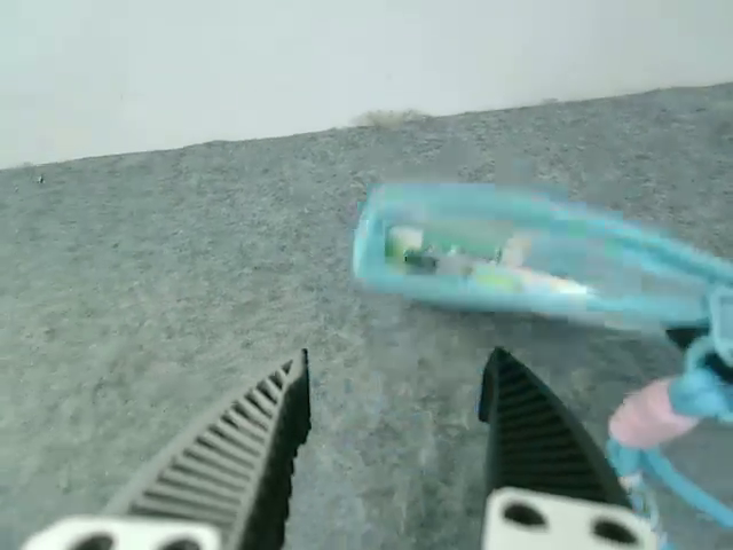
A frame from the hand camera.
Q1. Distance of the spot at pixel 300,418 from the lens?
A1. 4.6 inches.

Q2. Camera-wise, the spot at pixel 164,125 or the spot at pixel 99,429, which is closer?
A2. The spot at pixel 99,429.

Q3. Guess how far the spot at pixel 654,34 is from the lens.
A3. 17.2 inches.

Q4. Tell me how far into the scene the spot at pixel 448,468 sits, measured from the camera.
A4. 9.7 inches.

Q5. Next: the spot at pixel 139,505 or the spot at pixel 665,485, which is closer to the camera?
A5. The spot at pixel 139,505.

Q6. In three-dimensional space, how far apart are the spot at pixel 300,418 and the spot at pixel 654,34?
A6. 18.7 inches.

